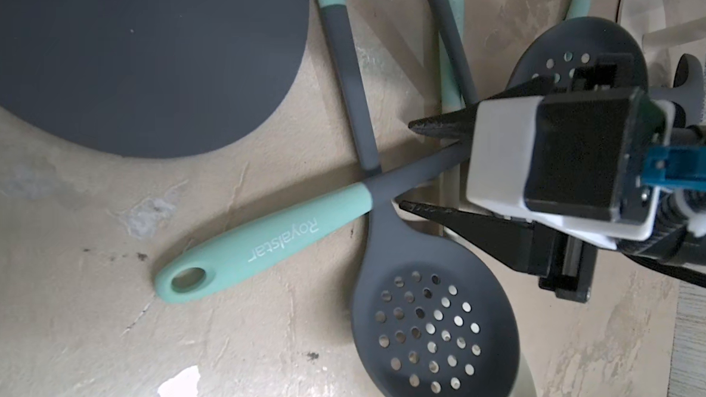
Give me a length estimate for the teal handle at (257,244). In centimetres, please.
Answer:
10.1
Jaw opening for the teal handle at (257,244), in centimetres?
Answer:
1.9
